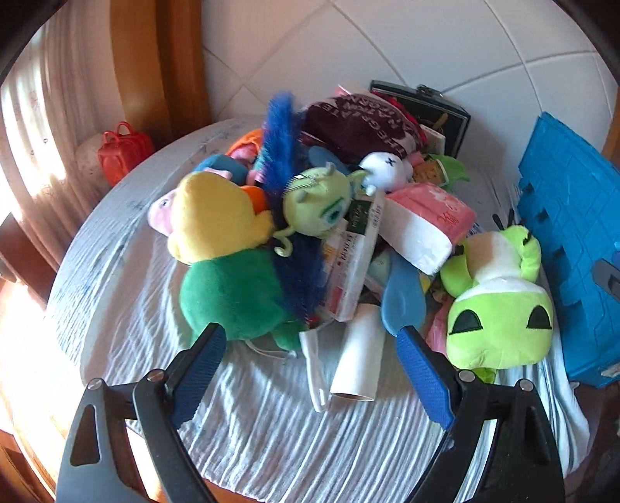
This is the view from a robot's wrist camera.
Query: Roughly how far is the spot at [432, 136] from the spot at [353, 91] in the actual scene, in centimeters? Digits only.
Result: 23.1
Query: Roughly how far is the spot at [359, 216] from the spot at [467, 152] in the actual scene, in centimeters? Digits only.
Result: 64.6
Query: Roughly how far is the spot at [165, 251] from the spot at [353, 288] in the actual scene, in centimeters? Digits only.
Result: 31.0
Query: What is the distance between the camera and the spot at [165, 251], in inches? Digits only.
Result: 13.8
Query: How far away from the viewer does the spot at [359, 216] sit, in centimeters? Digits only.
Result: 24.0
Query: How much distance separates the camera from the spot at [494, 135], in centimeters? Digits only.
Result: 49.7
